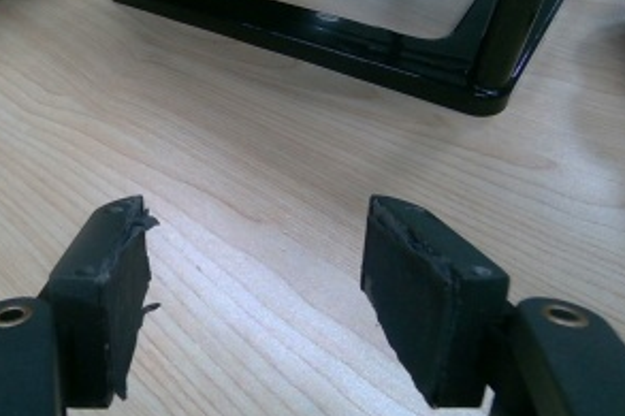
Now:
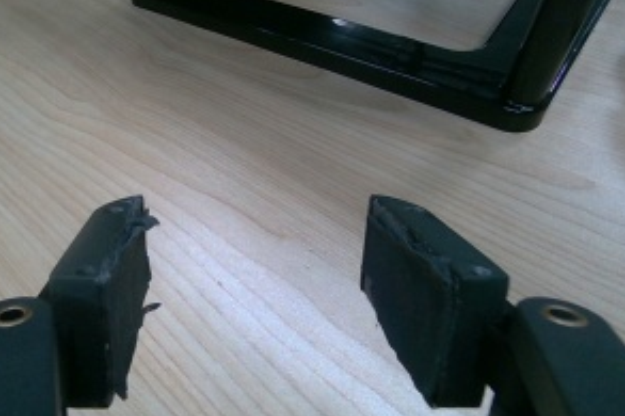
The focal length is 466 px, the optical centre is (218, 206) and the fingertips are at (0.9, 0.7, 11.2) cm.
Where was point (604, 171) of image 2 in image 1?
[565, 151]
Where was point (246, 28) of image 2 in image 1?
[224, 22]
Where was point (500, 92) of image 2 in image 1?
[466, 78]
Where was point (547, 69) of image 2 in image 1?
[509, 55]
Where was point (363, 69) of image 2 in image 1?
[338, 59]
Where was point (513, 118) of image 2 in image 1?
[479, 103]
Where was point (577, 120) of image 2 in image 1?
[539, 103]
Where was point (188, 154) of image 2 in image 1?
[167, 144]
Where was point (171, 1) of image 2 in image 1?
out of view
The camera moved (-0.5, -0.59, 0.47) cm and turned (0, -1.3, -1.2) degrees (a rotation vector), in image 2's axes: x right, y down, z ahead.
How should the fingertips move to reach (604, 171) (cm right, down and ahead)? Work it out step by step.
In image 1: (565, 151)
Lens distortion: small
Without the rotation = (565, 151) rotated by (0, 1.3, 1.2) degrees = (583, 158)
Disparity in x = 583 - 604 = -21 px
Pixels from centre = 583 - 218 = 365 px
Depth = (focal length * move right - pixels from centre * move ahead) / disparity = (466 * (-0.5) - 365 * 0.47) / (-21) = (-233 - 171.55) / (-21) = -404.55 / (-21) = 19.3 cm
Right of the camera ≈ 16.2 cm
Down from the camera ≈ -1.5 cm
From the fingertips = (right, down, depth) - fingertips = (16.2, -1.5, 19.3) - (0.9, 0.7, 11.2) = (15.3, -2.2, 8.1) cm
Between the fingers? no
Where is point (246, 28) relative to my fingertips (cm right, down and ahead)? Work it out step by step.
In image 1: (224, 22)
Lens distortion: small
Without the rotation = (224, 22) rotated by (0, 1.3, 1.2) degrees = (238, 22)
Disparity in x = 238 - 246 = -8 px, too small to triangulate
Estimated depth ≈ 27.6 cm
Right of the camera = (x - centre x) * depth / focal length = (246 - 218) * 27.6 / 466 = 1.7 cm
Down from the camera = (y - centre y) * depth / focal length = (28 - 206) * 27.6 / 466 = -10.5 cm
From the fingertips = (right, down, depth) - fingertips = (1.7, -10.5, 27.6) - (0.9, 0.7, 11.2) = (0.8, -11.2, 16.4) cm
Between the fingers? no
